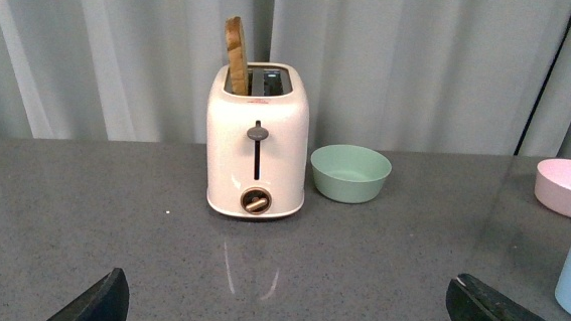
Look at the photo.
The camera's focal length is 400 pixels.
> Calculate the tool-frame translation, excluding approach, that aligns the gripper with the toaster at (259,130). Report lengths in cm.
0.4 centimetres to the right, then 8.9 centimetres down
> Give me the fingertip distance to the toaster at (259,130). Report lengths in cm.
36.6 centimetres
